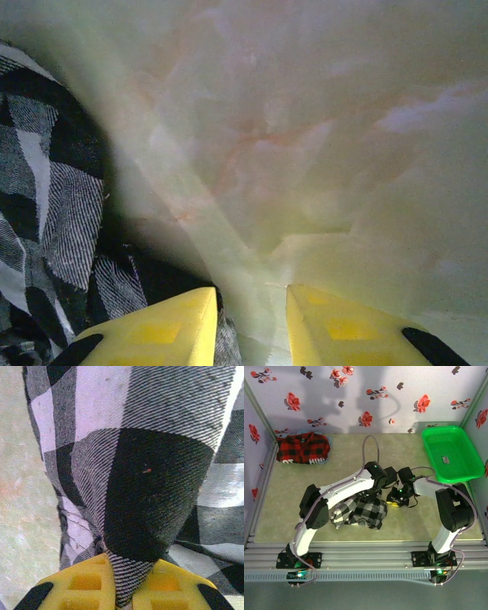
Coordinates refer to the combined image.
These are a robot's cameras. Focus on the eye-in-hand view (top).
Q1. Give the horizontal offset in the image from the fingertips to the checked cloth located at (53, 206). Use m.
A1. 0.069 metres to the left, roughly.

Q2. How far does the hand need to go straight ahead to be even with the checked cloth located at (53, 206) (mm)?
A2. 21 millimetres from the fingertips.

